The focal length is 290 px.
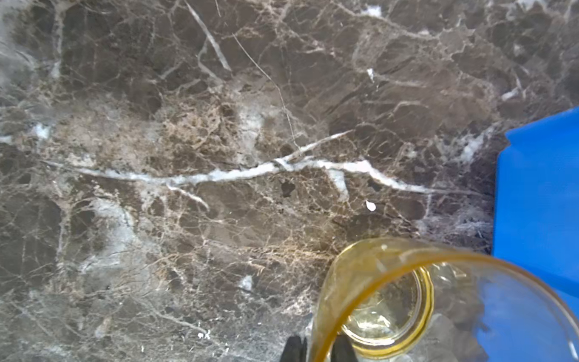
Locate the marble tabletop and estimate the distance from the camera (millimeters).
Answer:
(176,113), 171 millimeters

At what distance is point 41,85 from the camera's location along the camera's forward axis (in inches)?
6.88

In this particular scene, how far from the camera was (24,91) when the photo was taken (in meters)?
0.17

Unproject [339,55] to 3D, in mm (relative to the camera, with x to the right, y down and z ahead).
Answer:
(30, -68, 167)

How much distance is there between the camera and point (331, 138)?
0.17 metres

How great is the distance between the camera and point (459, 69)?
0.16 metres

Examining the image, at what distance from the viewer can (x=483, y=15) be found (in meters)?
0.16

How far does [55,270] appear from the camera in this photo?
0.564 feet

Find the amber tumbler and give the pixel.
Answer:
(387, 311)

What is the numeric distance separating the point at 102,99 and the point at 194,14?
0.223 feet

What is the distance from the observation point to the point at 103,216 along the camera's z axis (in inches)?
6.74

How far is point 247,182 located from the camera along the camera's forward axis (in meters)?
0.17

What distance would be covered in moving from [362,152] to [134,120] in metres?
0.13

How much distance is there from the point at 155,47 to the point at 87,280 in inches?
5.05

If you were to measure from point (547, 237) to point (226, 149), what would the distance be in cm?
16.3

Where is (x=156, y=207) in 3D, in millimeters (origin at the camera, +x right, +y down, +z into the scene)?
(-74, 15, 170)
